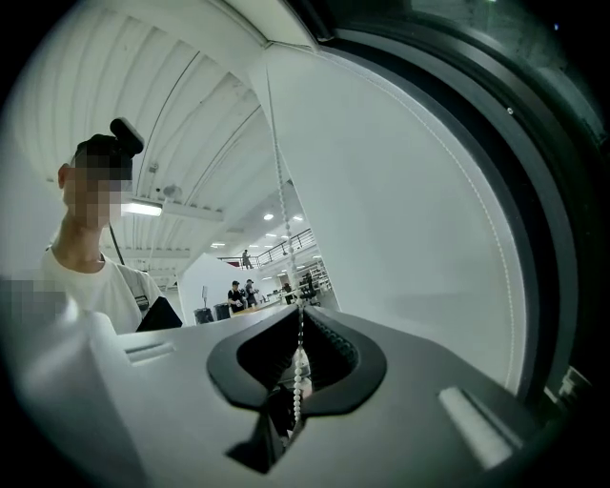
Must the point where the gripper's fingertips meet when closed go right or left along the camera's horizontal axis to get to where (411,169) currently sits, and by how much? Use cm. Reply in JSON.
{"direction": "right", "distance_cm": 13.6}

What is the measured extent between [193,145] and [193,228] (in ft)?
5.280

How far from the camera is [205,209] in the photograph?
1.871 m

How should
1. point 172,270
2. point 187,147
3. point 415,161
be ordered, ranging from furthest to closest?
point 172,270
point 187,147
point 415,161

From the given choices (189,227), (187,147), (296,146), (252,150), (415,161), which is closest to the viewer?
(415,161)

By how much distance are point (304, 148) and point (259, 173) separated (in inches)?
68.12

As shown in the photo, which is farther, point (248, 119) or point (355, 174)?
point (248, 119)

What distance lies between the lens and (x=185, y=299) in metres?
2.982

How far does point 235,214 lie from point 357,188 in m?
2.114

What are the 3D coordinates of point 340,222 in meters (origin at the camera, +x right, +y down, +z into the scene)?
(0.049, -0.022, 0.192)

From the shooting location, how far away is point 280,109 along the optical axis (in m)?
0.257

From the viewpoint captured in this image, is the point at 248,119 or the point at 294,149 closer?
the point at 294,149

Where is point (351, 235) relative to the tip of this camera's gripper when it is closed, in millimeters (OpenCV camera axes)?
(68, -56, 78)

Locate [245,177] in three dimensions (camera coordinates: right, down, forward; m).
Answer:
(-0.757, -0.771, 1.673)

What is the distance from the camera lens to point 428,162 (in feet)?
0.417

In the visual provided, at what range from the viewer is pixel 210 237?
7.382 ft

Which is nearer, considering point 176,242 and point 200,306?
point 176,242

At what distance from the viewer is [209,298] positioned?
3.375 m

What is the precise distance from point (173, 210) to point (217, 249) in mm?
2591

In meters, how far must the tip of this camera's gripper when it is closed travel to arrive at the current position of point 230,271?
4.603

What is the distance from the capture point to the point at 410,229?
14.8cm

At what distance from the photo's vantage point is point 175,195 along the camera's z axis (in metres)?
1.117

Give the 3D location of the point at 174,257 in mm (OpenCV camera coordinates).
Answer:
(-2766, 414, 2430)

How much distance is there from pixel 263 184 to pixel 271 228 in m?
2.045

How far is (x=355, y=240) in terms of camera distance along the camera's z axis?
0.182 meters

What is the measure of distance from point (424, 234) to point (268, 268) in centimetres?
432.4

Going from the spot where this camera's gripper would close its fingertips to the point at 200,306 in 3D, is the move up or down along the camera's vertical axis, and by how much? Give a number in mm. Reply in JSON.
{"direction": "down", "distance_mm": 1785}
